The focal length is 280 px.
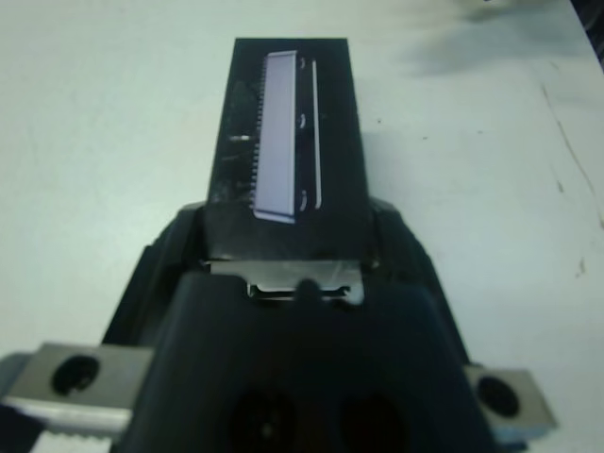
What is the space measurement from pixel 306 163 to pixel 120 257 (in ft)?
0.452

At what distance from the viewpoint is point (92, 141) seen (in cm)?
19.7

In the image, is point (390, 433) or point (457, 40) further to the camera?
point (457, 40)

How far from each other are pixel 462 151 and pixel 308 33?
0.147 meters

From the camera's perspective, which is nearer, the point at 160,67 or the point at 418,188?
the point at 418,188

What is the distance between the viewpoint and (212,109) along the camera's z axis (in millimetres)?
201

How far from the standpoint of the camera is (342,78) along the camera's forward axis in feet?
0.378

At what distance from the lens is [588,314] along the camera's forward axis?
5.91 inches

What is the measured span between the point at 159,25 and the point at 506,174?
0.283 m

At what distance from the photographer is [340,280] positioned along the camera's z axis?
0.292 ft

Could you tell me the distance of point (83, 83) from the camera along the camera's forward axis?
21.4 cm

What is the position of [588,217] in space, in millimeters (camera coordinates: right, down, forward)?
(187, -6, 166)

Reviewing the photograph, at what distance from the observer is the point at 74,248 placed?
0.175m

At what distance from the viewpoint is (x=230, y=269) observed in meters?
0.088

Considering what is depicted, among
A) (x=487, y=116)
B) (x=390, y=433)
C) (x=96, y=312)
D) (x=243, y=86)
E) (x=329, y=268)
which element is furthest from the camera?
(x=487, y=116)

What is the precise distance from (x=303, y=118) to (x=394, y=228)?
0.177ft

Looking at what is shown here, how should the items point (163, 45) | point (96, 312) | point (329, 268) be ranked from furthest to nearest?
point (163, 45) → point (96, 312) → point (329, 268)

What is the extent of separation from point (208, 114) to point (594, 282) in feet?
0.866

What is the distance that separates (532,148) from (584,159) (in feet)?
0.116

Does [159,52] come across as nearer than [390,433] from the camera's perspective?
No

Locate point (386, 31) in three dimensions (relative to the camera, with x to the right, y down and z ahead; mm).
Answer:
(79, -153, 215)

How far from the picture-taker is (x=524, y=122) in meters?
0.187

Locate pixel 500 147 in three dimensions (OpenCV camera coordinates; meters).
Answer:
(0.142, -0.053, 0.182)
